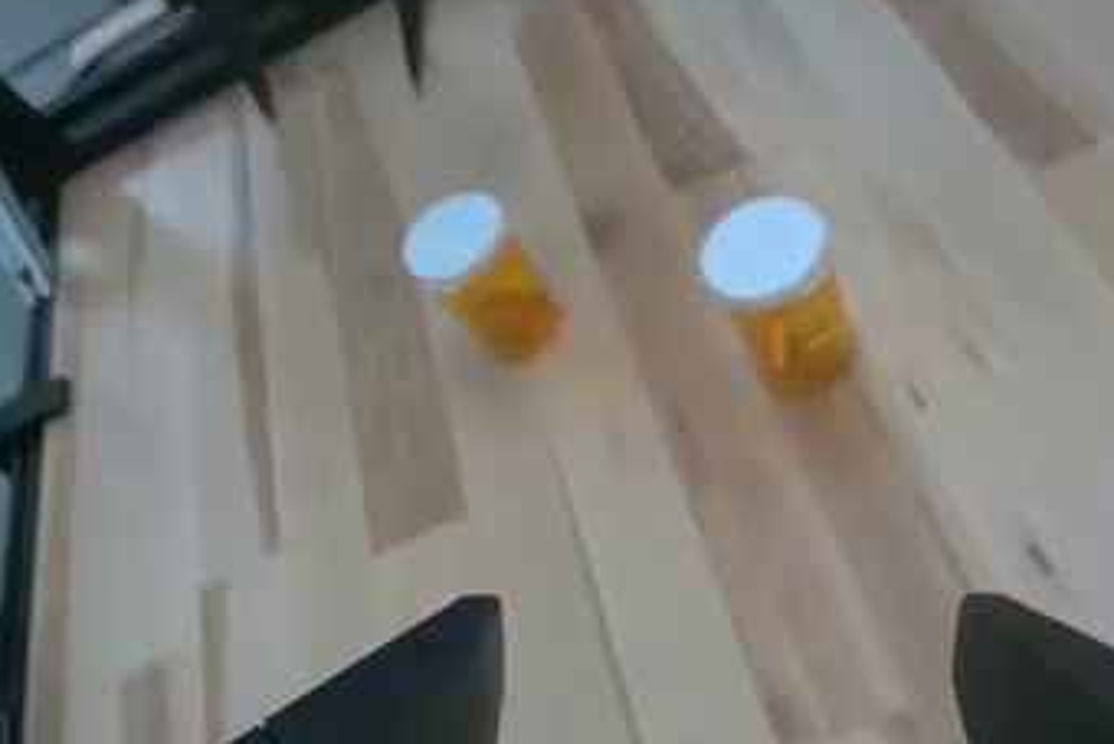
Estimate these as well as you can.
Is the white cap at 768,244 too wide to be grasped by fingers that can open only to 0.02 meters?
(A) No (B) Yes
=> B
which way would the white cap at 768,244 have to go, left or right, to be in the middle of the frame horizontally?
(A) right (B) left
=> B
